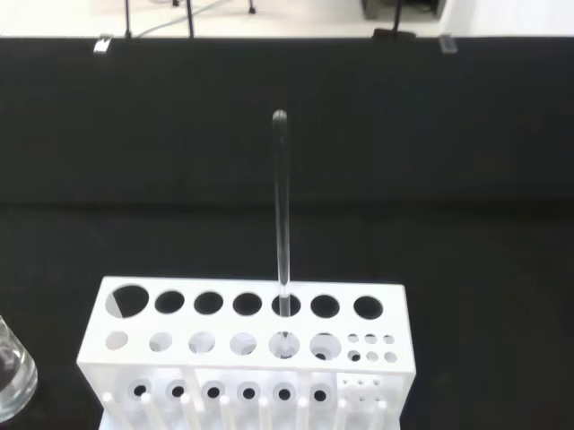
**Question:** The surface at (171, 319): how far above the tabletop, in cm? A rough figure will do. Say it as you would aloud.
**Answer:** Nine centimetres.

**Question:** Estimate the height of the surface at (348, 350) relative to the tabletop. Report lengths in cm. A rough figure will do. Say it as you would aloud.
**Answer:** Nine centimetres.

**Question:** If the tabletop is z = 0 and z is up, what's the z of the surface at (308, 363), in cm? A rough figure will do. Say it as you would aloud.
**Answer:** Nine centimetres.

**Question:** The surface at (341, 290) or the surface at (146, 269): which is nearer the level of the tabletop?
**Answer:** The surface at (146, 269).

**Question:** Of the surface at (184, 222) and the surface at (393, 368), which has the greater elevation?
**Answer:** The surface at (393, 368).

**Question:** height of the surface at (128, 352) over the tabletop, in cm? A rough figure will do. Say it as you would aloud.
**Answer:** Nine centimetres.

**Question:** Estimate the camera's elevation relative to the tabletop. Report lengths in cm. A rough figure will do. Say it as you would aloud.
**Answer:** Forty-three centimetres.

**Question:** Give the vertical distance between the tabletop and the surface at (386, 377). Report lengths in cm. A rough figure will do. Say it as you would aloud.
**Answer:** Seven centimetres.

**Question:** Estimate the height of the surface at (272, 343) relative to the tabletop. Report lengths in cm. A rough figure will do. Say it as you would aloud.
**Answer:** Eight centimetres.

